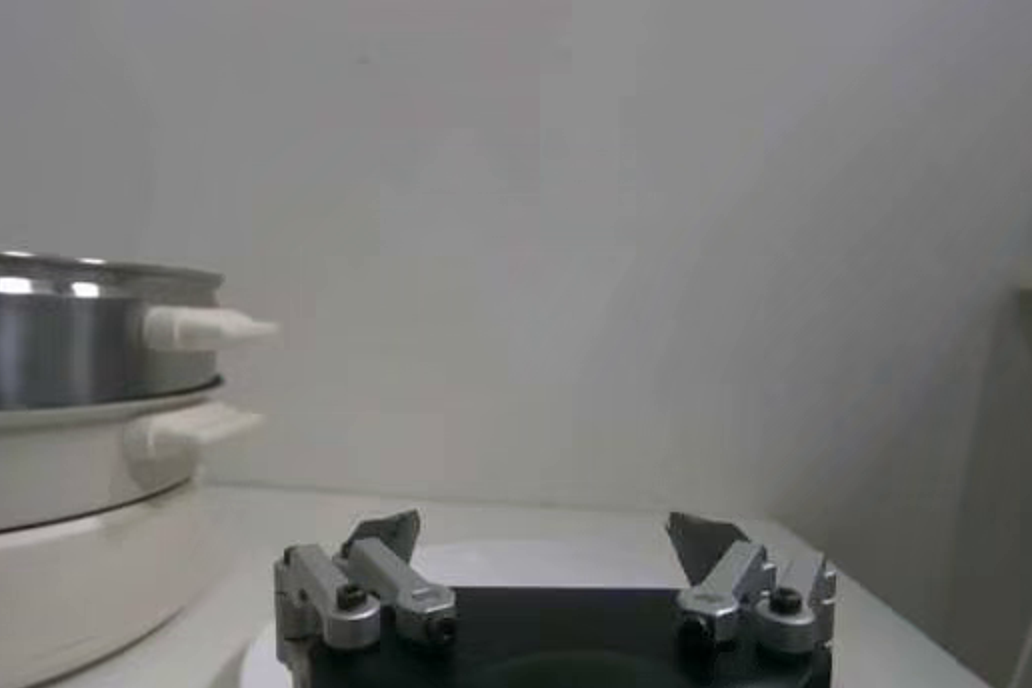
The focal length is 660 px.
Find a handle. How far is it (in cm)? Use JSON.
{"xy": [181, 329], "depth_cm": 35.3}
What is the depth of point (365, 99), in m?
0.683
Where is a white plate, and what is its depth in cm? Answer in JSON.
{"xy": [479, 563], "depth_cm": 49.1}
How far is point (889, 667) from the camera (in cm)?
42.4
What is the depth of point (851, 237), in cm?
71.7
